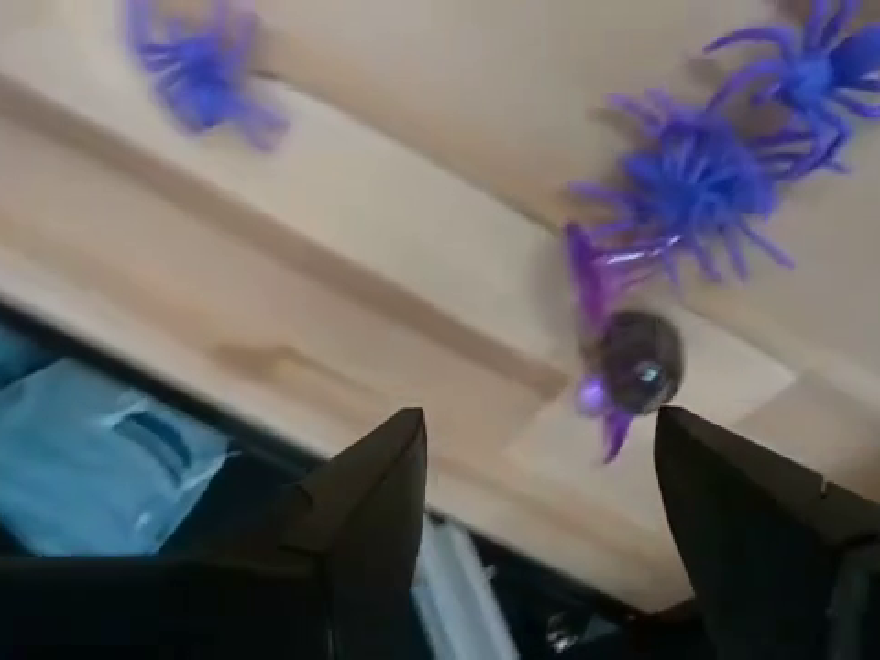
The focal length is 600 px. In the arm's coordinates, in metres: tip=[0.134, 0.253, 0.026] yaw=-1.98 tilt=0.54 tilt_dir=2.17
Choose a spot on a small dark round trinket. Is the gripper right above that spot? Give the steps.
Small dark round trinket: pixel (637, 358)
Spot straight below the gripper: (585, 319)
Error right in the picture ≈ 0.013 m
Error up in the picture ≈ 0.001 m
Picture right, in the arm's axes = (cos(yaw), sin(yaw)) = (cos(-1.98), sin(-1.98)) = (-0.398, -0.917)
Picture up, in the arm's axes = (-sin(yaw), cos(yaw)) = (0.917, -0.398)
Move = error right × picture right + error up × picture up = 0.013 × (-0.398, -0.917) + 0.001 × (0.917, -0.398) = (-0.004, -0.012) m
Target = tip + move = (0.134, 0.253) + (-0.004, -0.012) = (0.130, 0.241) m
Length of the move = √((-0.004)² + (-0.012)²) = 0.013 m
Lined up (within 0.02 m)? 0.013 < 0.02, so yes
